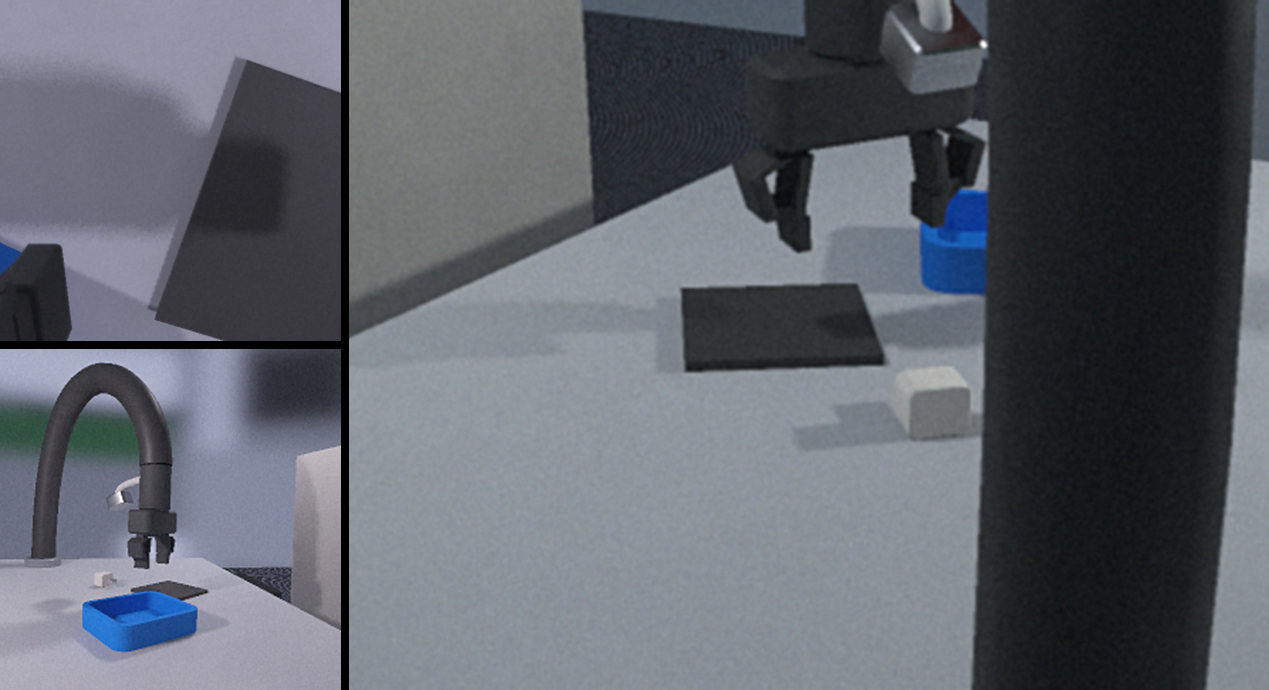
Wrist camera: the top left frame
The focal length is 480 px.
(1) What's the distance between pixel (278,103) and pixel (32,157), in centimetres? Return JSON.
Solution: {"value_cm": 8.6}
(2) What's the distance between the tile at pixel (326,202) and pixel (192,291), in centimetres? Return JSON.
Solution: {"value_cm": 5.9}
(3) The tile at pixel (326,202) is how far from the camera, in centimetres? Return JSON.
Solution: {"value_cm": 15.6}
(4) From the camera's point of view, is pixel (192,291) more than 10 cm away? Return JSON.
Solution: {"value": true}
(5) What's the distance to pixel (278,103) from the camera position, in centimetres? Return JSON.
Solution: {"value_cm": 14.7}
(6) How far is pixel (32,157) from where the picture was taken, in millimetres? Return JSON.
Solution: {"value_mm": 170}
